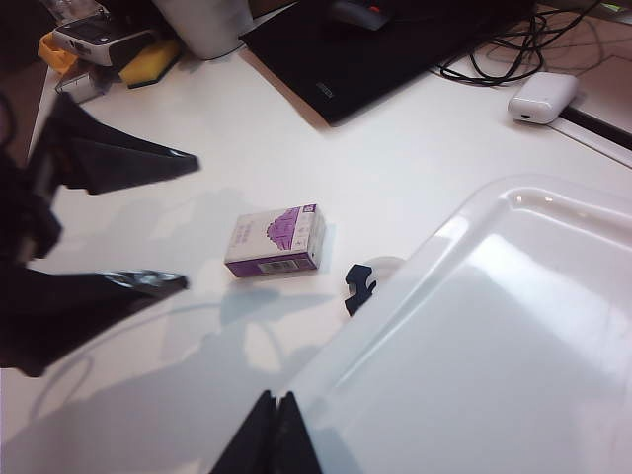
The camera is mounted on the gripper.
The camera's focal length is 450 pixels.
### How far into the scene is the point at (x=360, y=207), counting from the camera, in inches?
~15.3 inches.

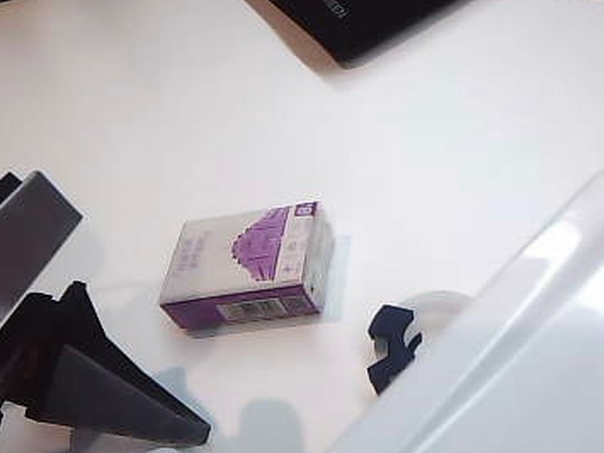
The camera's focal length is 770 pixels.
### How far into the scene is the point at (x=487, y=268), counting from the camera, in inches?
~13.3 inches.

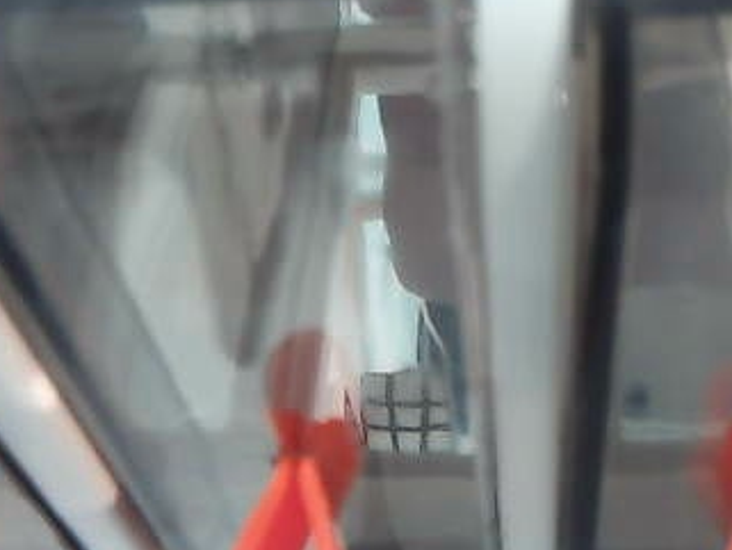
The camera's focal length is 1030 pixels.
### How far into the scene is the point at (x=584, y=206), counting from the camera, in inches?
~3.1 inches.

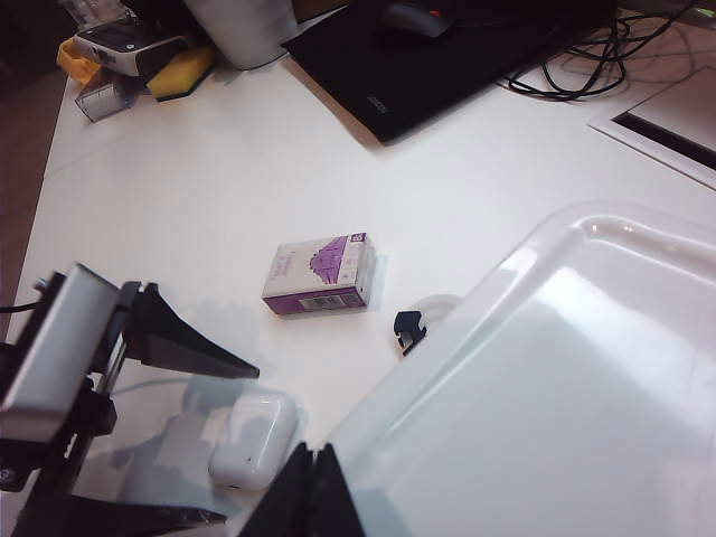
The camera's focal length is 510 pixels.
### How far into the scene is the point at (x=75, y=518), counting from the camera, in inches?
~9.4 inches.

